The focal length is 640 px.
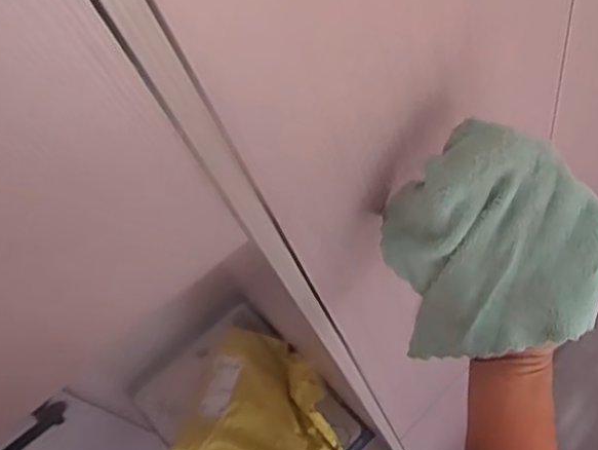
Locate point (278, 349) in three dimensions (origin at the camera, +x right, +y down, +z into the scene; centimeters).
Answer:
(-3.0, 28.1, 152.4)

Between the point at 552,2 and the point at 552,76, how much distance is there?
117mm

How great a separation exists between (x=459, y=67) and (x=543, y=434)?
1.029 feet

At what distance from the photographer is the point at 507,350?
513mm

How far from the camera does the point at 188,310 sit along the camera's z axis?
1.577 meters

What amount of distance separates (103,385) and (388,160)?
45.15 inches

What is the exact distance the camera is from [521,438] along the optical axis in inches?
19.55

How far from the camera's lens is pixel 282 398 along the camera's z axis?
147.8 cm

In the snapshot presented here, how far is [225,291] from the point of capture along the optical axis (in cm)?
156.9

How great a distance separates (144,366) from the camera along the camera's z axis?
5.192 ft

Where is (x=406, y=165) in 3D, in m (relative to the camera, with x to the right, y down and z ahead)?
(0.098, -0.053, 0.568)

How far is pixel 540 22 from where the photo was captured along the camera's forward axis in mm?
566

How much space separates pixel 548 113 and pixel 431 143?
0.774 feet

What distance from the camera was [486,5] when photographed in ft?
1.637

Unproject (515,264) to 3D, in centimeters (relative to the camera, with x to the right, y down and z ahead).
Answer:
(18.1, 3.3, 51.2)

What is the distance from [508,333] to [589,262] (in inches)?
3.60

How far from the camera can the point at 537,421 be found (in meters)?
0.499
